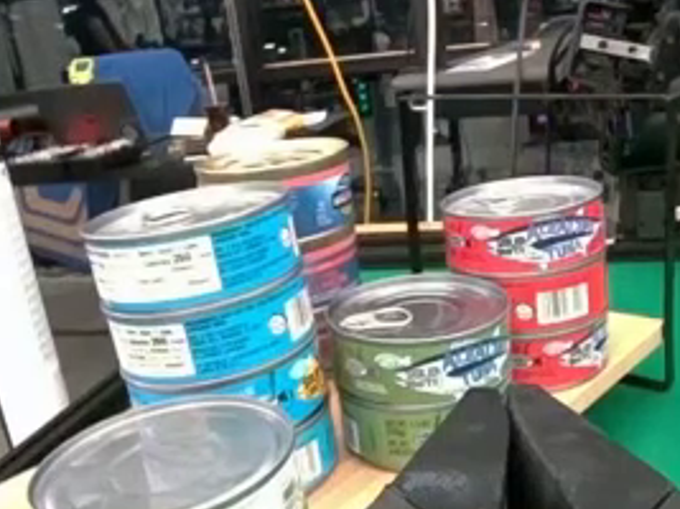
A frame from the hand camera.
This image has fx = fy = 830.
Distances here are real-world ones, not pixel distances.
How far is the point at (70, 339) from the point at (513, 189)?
A straight line from the point at (70, 339) to the point at (513, 189) would be 301.7 cm long.
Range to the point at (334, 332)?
The z-distance from the camera to the point at (334, 332) is 36.4 cm.
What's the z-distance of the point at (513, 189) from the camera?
Looking through the camera, the point at (513, 189) is about 44.6 cm away.
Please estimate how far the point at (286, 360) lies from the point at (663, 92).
The distance of the point at (286, 360) from the point at (663, 92) is about 32.7 cm.
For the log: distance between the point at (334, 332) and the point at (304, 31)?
The segment joining the point at (334, 332) and the point at (304, 31) has a length of 341.0 cm.
